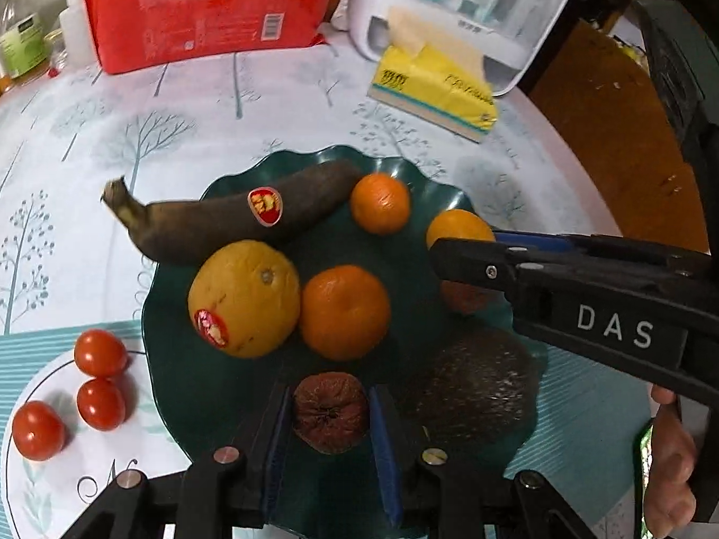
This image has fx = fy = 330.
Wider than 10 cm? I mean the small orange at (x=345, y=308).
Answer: No.
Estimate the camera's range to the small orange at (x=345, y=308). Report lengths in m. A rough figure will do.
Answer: 0.15
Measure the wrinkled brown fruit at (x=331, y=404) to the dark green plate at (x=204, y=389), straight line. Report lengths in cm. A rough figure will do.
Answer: 7
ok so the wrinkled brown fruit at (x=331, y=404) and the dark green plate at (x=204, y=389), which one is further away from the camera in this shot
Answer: dark green plate
